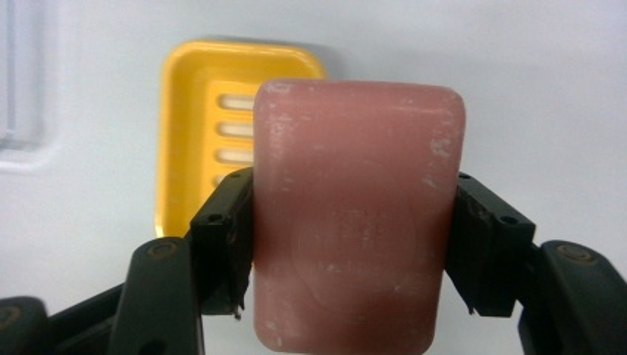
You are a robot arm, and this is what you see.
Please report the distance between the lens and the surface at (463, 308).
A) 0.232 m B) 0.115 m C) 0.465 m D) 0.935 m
A)
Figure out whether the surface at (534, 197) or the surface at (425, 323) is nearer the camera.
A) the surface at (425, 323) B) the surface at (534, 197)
A)
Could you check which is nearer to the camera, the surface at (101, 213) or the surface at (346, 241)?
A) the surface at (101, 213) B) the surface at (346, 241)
B)
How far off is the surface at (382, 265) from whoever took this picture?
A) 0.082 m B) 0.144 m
A)
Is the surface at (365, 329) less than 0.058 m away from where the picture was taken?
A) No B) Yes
A)
